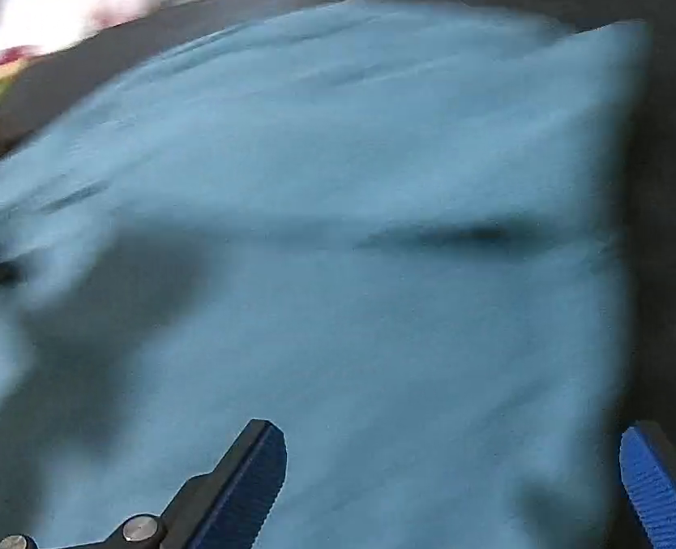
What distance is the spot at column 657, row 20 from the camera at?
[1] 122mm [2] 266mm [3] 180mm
2
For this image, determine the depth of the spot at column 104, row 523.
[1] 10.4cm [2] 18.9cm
2
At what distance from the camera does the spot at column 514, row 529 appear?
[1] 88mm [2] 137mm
2
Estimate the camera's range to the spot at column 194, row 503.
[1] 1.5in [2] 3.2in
2
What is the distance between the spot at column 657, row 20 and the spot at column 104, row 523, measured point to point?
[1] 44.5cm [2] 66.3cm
1
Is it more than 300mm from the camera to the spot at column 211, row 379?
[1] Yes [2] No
2
